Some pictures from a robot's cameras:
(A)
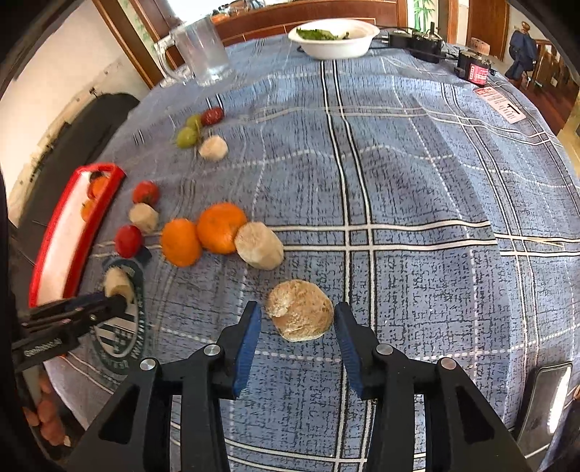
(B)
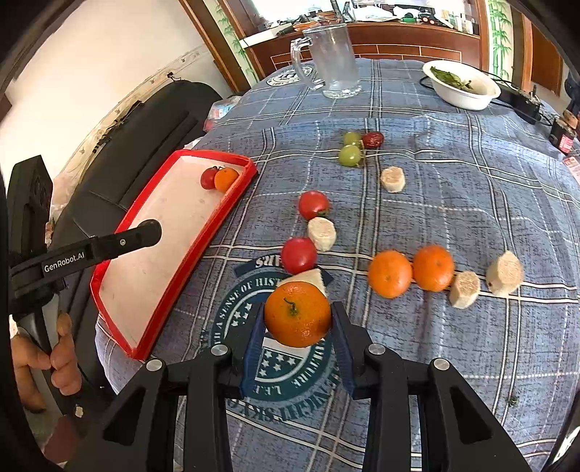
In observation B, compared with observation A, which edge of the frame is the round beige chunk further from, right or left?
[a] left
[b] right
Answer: a
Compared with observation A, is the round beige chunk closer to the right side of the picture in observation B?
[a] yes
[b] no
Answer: a
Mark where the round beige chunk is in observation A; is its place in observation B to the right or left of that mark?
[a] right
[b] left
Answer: a
